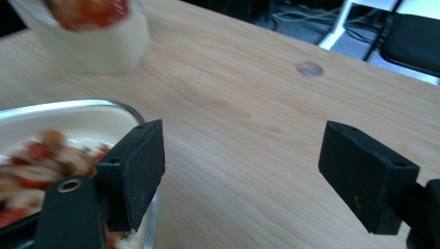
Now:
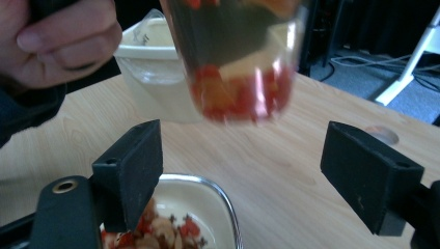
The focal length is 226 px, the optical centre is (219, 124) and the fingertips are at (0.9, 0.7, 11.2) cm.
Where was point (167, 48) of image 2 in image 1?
out of view
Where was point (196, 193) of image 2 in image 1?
[109, 120]
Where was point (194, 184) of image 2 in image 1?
[104, 108]
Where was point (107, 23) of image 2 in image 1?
out of view
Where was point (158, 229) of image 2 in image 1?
[63, 157]
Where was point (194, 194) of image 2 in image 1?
[107, 122]
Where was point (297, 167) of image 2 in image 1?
[233, 104]
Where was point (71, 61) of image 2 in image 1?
out of view
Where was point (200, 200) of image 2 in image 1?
[115, 127]
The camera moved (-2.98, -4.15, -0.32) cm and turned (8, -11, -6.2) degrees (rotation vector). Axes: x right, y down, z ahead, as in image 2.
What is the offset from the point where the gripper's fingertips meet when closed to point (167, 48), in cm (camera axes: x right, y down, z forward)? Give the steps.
Same point in image 1: out of view, so can't triangulate
Estimated depth ≈ 33.0 cm
Right of the camera = (x - centre x) × depth / focal length = (167 - 219) × 33.0 / 226 = -7.6 cm
Down from the camera = (y - centre y) × depth / focal length = (48 - 124) × 33.0 / 226 = -11.1 cm
From the fingertips = (right, down, depth) - fingertips = (-7.6, -11.1, 33.0) - (0.9, 0.7, 11.2) = (-8.5, -11.8, 21.8) cm
Would the fingertips close on that exact spot? no
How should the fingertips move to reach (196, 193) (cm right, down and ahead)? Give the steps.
Same point in image 1: (109, 120)
Lens distortion: small
Corrected for the turn = (109, 120) rotated by (-8, 11, 6.2) degrees = (158, 142)
Disparity in y = 142 - 193 = -51 px
Pixels from centre = 142 - 124 = 18 px
Depth = (focal length × move down - pixels from centre × move ahead) / disparity = (226 × (-4.15) - 18 × (-0.32)) / (-51) = (-937.9 - (-5.76)) / (-51) = -932.14 / (-51) = 18.3 cm
Right of the camera = (x - centre x) × depth / focal length = (196 - 219) × 18.3 / 226 = -1.9 cm
Down from the camera = (y - centre y) × depth / focal length = (193 - 124) × 18.3 / 226 = 5.6 cm
From the fingertips = (right, down, depth) - fingertips = (-1.9, 5.6, 18.3) - (0.9, 0.7, 11.2) = (-2.8, 4.9, 7.1) cm
Would the fingertips close on that exact spot? no
